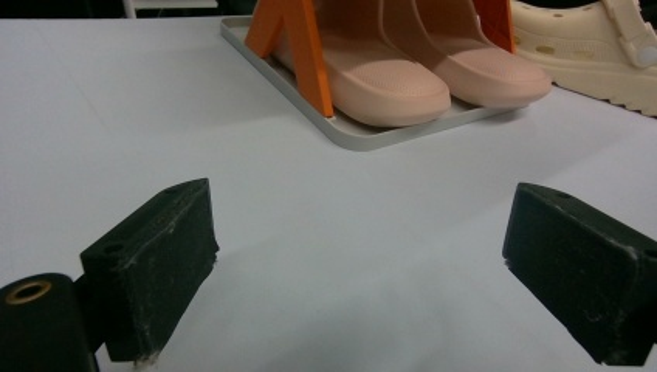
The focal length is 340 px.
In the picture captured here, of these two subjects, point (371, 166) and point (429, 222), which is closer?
point (429, 222)

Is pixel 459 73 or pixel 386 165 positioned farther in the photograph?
pixel 459 73

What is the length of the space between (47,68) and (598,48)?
1.708ft

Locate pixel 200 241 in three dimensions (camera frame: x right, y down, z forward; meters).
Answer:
(-0.034, 0.015, 0.090)

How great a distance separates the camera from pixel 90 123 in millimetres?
213

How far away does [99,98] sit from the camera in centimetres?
23.6

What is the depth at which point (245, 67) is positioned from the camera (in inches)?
12.11

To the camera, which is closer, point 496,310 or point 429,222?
point 496,310

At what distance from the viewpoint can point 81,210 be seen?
0.530 feet

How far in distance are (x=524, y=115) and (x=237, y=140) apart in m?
0.26

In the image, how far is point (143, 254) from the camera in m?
0.06

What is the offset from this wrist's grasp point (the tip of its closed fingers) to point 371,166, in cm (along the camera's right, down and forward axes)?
(1.8, -2.0, 10.6)

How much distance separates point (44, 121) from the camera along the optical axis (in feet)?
0.68

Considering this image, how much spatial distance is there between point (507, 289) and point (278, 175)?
135 millimetres

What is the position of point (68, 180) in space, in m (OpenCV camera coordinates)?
(-0.136, -0.003, 0.174)

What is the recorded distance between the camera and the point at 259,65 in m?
0.30

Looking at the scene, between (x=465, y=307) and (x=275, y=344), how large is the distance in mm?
85

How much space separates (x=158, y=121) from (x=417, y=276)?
190mm

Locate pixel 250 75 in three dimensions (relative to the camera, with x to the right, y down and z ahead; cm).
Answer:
(-6.9, -9.8, 29.6)

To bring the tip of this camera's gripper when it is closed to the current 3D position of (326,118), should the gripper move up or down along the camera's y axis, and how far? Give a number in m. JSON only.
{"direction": "up", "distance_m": 0.054}

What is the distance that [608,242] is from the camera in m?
0.07

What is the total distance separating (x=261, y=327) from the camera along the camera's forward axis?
0.13 metres

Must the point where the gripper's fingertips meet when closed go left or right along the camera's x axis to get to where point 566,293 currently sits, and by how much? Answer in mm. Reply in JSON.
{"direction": "right", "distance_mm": 46}

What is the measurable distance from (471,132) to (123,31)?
34.2 cm

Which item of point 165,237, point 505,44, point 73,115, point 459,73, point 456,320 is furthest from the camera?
point 505,44

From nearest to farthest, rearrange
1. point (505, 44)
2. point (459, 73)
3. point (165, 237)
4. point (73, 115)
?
point (165, 237)
point (73, 115)
point (459, 73)
point (505, 44)

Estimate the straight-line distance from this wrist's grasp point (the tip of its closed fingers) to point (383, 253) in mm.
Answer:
63
